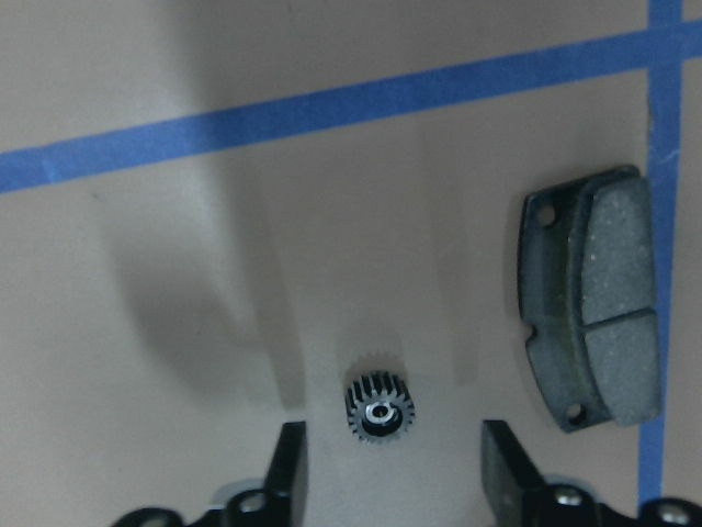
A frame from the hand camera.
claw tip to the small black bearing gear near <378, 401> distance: 1.6 centimetres.
